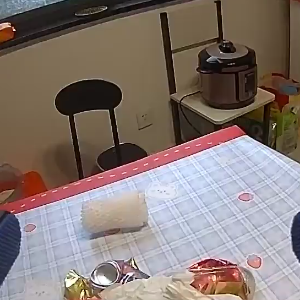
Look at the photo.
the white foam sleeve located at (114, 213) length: 5 inches
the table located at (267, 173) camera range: 28 inches
